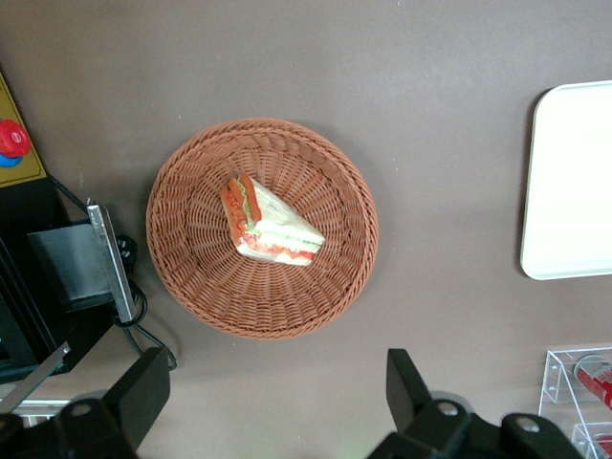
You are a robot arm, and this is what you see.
Which is nearer in depth, the sandwich @ (268, 225) or the beige tray @ (569, 191)? sandwich
Relative to the camera, is the spot at pixel (404, 168) nearer than the spot at pixel (338, 422)? Yep
From where this photo was taken, how far away is the spot at pixel (98, 88)? I need it in centimetres. No need to be exact. 47
Is it the spot at pixel (124, 277) or the spot at pixel (454, 273) that's farther from the camera? spot at pixel (454, 273)
Roughly how far is the round reddish-brown basket @ (191, 277) from the spot at pixel (338, 422) in the actual scene? I need it in centimetres. No need to be exact. 36
Between the sandwich @ (268, 225) and the beige tray @ (569, 191), how far is it? I need it in centimetres. No need to be exact. 42
